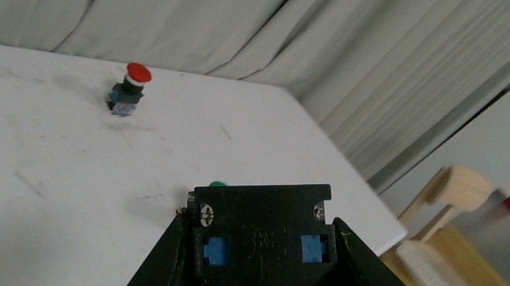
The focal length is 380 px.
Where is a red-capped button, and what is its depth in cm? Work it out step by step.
Location: (138, 72)
Endpoints: (129, 63), (147, 80)
Size in pixels = √((147 - 129)² + (80 - 63)²) = 25 px
Real size ≈ 3.4 cm
Depth = focal length × real size / size in pixels = 380 × 3.4 / 25 = 51.7 cm
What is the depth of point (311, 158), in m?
0.84
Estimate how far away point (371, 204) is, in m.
0.85
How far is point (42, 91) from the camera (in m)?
0.51
